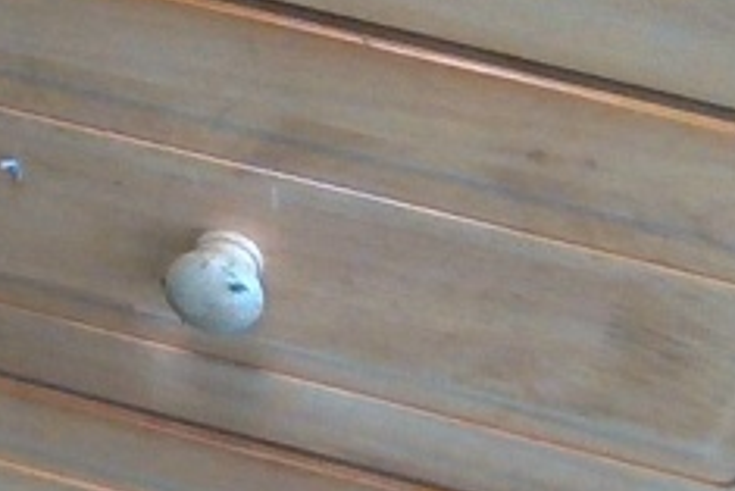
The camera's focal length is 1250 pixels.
Would you say the round pale knob near (217, 292) is wider than 6 cm? (yes/no) -> no
How far from the camera would you say the round pale knob near (217, 292) is? No need to be exact. -> 31 cm
